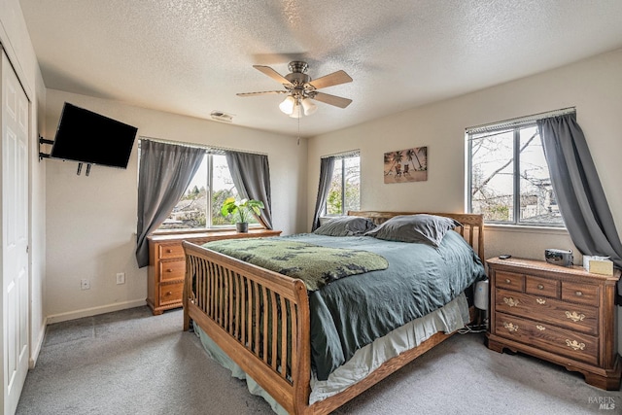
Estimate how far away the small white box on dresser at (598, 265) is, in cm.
215.8
